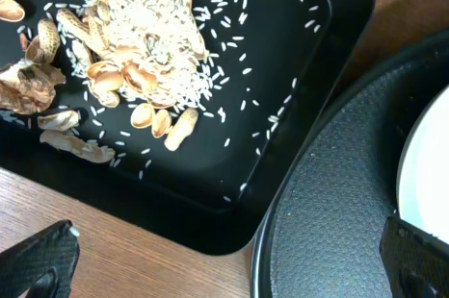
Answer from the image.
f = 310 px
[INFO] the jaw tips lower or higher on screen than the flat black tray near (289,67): Lower.
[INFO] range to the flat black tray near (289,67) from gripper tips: 5.5 in.
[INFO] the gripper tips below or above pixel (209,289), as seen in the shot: Above.
